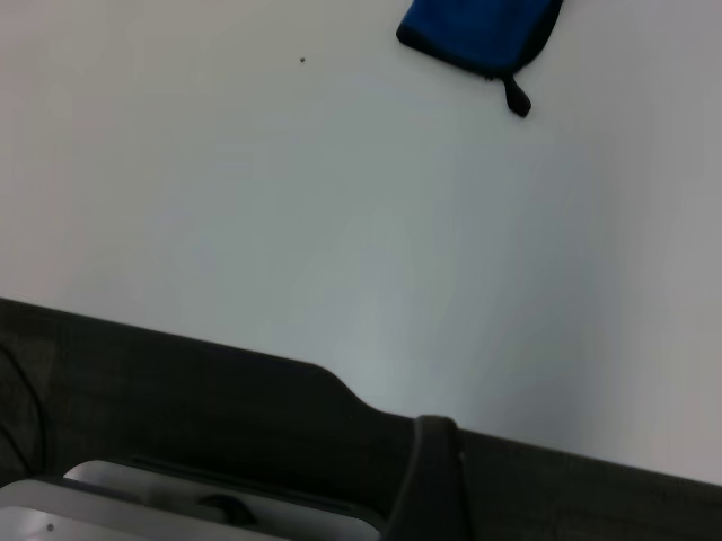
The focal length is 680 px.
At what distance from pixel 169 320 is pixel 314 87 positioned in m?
0.22

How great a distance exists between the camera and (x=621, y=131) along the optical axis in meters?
0.53

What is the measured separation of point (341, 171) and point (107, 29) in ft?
0.76

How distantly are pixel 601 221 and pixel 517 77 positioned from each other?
13.1 centimetres

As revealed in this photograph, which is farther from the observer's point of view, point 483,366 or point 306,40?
point 306,40

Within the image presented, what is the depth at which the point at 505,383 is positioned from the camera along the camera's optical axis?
51.9cm

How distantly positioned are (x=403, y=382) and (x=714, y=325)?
0.23 m

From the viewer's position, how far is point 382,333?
53.1 cm

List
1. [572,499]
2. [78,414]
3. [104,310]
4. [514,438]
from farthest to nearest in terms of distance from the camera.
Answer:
1. [78,414]
2. [572,499]
3. [104,310]
4. [514,438]

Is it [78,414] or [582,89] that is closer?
[582,89]

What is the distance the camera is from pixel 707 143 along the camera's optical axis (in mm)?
524

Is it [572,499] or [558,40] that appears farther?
[572,499]

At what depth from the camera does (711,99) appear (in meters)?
0.53

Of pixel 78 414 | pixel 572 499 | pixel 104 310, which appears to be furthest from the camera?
pixel 78 414

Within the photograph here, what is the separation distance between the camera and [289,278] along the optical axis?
0.54 metres

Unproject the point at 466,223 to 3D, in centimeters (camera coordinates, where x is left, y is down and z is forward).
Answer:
(-8.7, -4.1, 53.4)

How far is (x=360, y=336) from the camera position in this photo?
533 mm

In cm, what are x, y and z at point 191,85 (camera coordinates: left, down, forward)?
(13.4, -15.7, 56.5)

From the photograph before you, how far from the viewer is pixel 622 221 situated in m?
0.52

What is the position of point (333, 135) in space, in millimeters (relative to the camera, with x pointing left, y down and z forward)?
(17, -113, 550)

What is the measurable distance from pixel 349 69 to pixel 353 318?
0.20m

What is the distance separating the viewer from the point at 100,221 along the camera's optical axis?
1.839 feet

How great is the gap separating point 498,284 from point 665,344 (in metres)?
0.13
